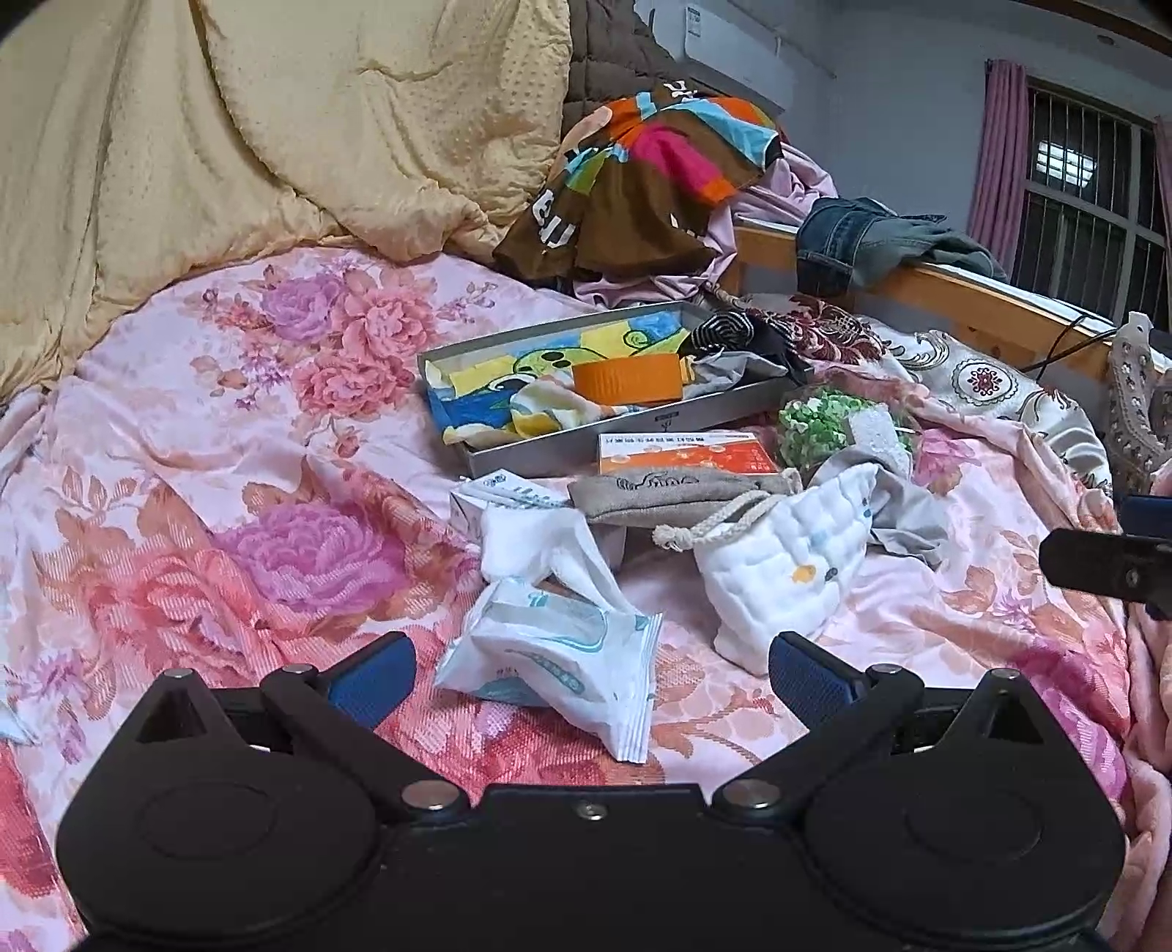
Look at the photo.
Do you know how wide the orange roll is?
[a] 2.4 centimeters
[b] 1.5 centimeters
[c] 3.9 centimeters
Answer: [c]
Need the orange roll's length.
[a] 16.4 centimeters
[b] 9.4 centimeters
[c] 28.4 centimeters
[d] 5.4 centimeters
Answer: [b]
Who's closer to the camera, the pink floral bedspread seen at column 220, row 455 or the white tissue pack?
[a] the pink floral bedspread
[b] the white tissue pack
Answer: [b]
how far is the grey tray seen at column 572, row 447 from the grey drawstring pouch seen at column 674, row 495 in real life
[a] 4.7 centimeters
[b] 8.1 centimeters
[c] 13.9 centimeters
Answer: [c]
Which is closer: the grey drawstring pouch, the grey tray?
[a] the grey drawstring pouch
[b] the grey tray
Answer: [a]
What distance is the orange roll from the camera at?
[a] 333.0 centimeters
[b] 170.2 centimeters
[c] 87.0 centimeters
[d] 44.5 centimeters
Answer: [d]
